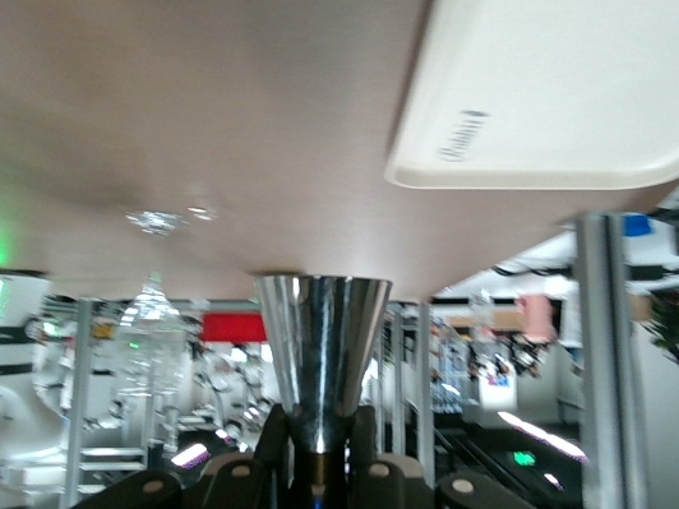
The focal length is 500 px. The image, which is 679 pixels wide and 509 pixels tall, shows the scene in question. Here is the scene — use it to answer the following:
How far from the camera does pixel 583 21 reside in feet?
0.694

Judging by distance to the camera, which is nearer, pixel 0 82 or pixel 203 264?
pixel 0 82

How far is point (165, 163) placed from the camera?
15.62 inches

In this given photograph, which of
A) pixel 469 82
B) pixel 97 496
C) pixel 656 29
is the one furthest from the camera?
pixel 469 82

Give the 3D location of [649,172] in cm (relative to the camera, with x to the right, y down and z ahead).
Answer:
(25.0, -6.6, 39.2)

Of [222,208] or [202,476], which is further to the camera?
[222,208]

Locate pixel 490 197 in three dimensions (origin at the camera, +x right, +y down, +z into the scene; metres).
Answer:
(0.147, -0.056, 0.479)

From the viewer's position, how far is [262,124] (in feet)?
1.057

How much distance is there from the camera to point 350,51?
0.241m

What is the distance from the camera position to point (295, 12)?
0.697ft

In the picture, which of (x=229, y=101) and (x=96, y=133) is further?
(x=96, y=133)

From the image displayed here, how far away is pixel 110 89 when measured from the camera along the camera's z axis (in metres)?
0.279

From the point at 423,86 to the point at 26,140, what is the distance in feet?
0.913

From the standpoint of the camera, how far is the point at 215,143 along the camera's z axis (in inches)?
13.95

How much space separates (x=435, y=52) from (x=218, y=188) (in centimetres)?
27.3

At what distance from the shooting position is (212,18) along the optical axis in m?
0.217

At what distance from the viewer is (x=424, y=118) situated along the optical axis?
30.6 cm

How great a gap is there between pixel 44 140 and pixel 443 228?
43.6 cm

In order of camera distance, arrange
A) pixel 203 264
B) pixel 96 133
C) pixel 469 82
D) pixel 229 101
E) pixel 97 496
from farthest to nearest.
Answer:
pixel 203 264 > pixel 96 133 > pixel 229 101 > pixel 469 82 > pixel 97 496

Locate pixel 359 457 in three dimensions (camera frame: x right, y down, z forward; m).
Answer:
(0.005, 0.052, 0.126)

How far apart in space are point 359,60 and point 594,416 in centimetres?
42.8

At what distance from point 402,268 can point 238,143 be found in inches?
25.40

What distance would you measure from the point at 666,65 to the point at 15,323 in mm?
1155
